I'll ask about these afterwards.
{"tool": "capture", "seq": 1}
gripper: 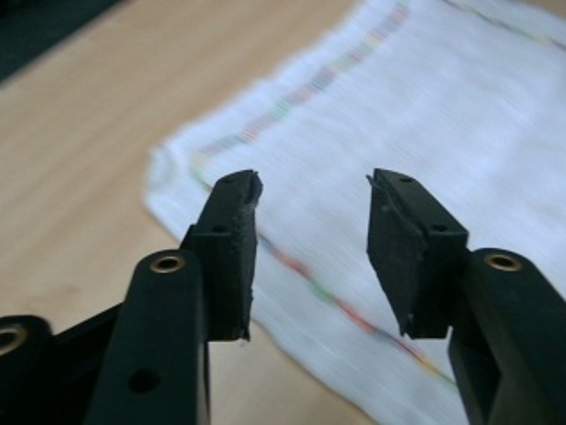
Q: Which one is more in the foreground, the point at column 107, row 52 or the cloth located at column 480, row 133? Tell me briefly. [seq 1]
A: The cloth located at column 480, row 133, it seems.
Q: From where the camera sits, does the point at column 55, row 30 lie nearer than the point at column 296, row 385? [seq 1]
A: No.
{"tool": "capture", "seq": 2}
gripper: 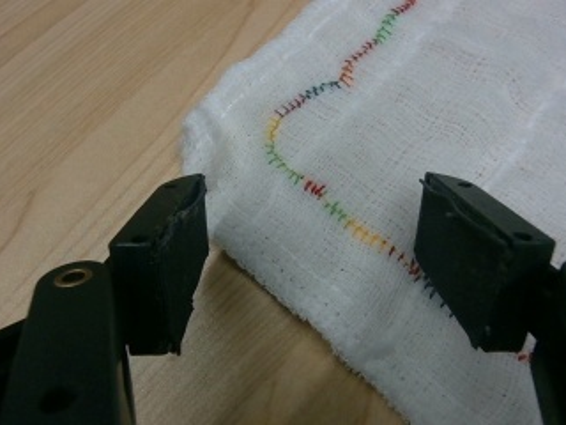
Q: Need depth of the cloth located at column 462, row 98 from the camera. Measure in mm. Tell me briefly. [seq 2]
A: I'd estimate 125 millimetres.
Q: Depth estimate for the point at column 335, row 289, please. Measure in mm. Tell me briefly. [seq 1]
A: 163 millimetres or so.
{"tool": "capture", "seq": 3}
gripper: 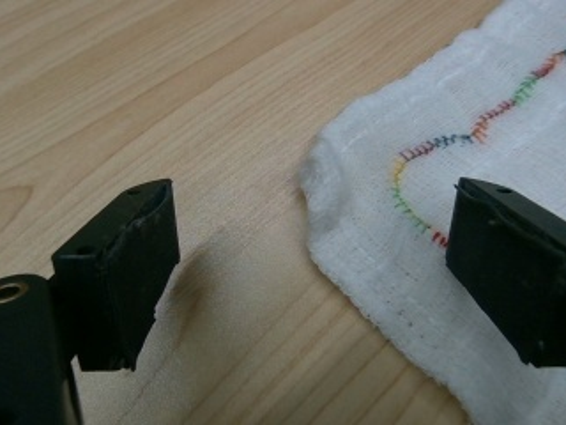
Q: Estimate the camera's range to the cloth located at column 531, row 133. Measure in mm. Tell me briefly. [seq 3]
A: Around 127 millimetres.
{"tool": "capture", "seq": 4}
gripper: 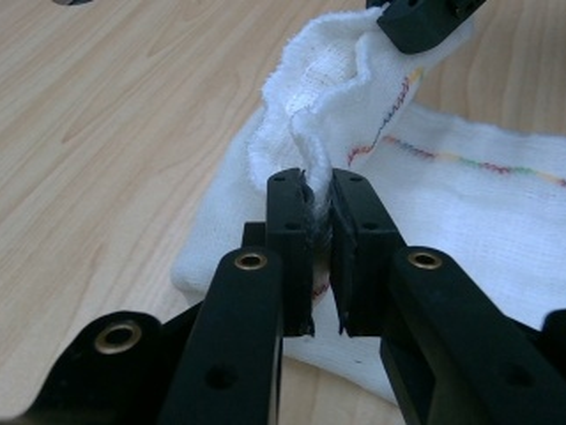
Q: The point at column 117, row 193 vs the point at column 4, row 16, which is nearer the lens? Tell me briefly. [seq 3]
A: The point at column 117, row 193 is closest.
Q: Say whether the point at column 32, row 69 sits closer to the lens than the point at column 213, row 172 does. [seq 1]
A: No.
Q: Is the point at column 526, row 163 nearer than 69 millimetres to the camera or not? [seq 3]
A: No.
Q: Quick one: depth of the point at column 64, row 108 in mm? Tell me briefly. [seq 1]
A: The depth is 242 millimetres.
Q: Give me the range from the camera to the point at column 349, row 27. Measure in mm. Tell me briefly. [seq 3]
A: Close to 149 millimetres.
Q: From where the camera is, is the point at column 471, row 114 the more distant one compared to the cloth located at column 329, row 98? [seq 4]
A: Yes.
